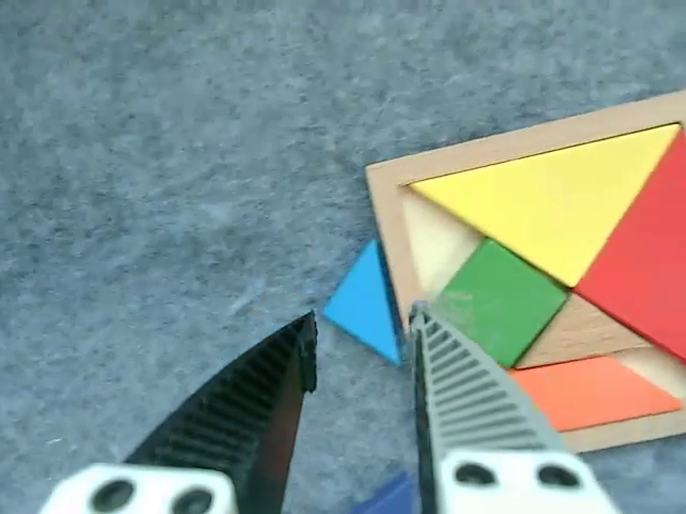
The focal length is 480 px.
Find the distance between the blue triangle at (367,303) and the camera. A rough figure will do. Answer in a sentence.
The z-distance from the camera to the blue triangle at (367,303) is 18 cm.
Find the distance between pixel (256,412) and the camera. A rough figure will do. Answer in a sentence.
The z-distance from the camera to pixel (256,412) is 10 cm.
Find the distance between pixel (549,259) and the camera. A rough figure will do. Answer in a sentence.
The z-distance from the camera to pixel (549,259) is 17 cm.
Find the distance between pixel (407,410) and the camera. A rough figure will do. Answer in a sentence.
The z-distance from the camera to pixel (407,410) is 19 cm.
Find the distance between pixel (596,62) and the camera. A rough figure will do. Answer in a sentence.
The z-distance from the camera to pixel (596,62) is 17 cm.
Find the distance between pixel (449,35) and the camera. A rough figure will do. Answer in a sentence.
The z-distance from the camera to pixel (449,35) is 18 cm.
